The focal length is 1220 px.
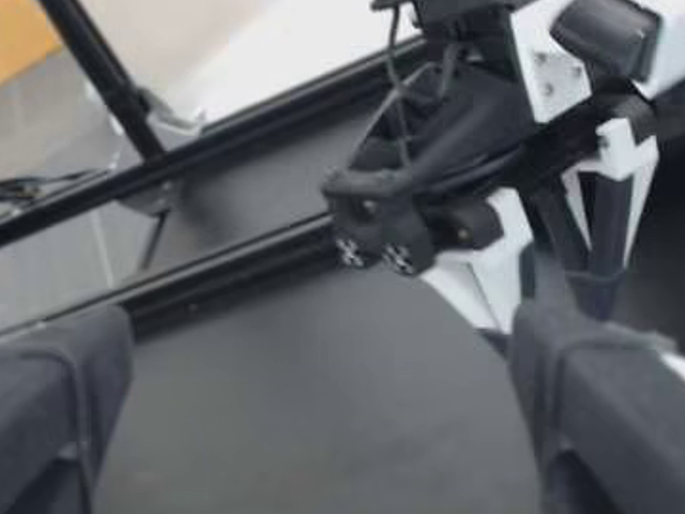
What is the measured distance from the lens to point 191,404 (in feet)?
2.08

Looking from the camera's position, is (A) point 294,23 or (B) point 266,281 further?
(A) point 294,23

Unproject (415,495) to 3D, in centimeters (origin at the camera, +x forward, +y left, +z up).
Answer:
(50.2, -3.0, -9.9)

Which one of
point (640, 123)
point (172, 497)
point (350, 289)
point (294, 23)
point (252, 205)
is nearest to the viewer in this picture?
point (640, 123)

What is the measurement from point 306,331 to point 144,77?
31.2 cm

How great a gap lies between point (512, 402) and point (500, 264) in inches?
4.07

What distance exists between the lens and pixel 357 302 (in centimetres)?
63.5

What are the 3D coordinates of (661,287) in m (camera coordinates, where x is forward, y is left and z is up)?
(0.533, -0.138, -0.013)

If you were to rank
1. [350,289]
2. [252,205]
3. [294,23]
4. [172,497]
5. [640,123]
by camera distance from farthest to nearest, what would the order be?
1. [294,23]
2. [252,205]
3. [350,289]
4. [172,497]
5. [640,123]

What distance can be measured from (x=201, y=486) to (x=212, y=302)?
15.8cm

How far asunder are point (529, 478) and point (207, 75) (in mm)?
500

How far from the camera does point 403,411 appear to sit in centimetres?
54.7

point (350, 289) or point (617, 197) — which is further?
point (350, 289)

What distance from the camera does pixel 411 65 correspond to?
2.638ft

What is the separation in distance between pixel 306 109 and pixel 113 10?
15.1 cm

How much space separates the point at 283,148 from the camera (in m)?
0.82

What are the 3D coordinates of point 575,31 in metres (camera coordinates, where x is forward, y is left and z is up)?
(0.393, -0.073, 0.071)

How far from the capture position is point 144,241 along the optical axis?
874 mm

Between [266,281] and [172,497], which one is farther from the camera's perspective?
[266,281]

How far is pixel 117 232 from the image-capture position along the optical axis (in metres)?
0.91

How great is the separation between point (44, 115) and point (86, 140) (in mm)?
409

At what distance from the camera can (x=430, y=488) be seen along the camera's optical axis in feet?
1.65

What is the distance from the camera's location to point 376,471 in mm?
525
